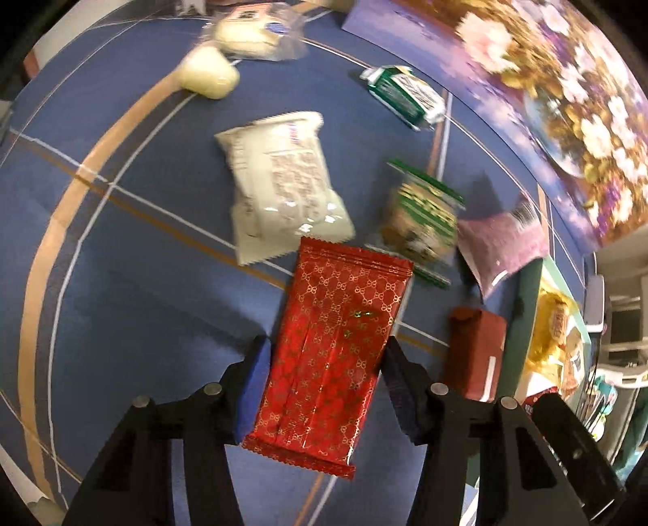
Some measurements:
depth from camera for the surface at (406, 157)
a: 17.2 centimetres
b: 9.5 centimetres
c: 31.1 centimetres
a
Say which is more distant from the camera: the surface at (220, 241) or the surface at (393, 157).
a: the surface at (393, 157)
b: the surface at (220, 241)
a
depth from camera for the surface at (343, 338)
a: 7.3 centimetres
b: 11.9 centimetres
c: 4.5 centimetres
b
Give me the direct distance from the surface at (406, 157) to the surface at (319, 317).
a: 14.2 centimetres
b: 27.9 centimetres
a
